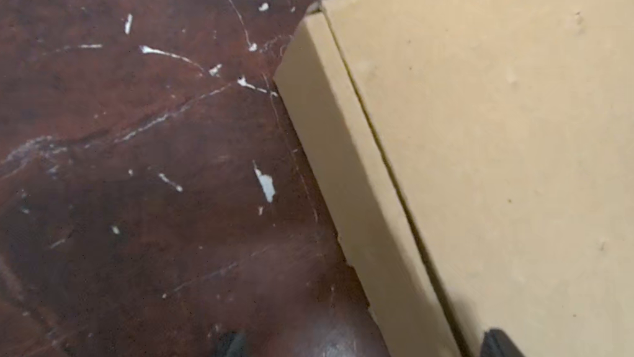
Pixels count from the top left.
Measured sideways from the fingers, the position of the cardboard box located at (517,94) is 0.044 meters right.
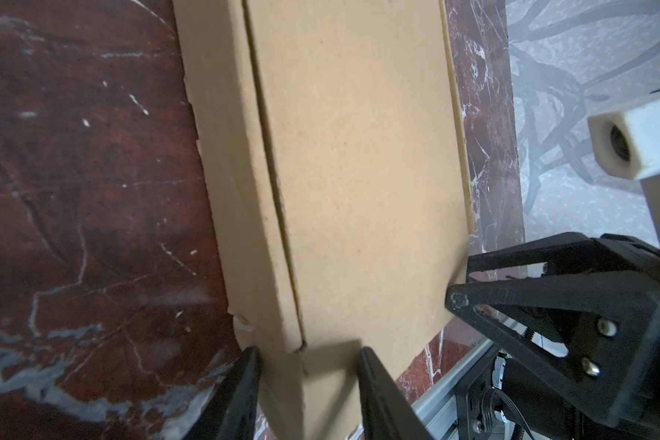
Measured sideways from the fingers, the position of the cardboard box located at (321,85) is 0.004 meters right.
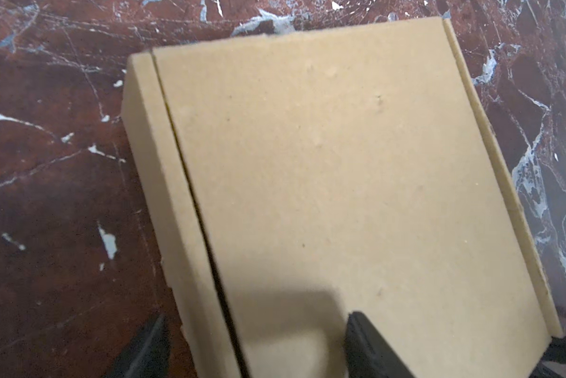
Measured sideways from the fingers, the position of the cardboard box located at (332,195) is 0.025 meters right.
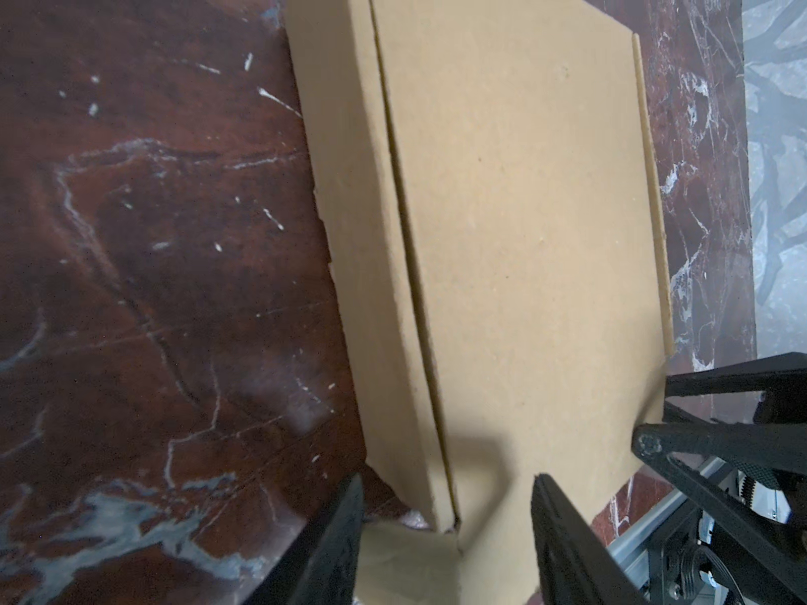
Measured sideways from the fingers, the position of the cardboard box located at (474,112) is 0.008 meters right.
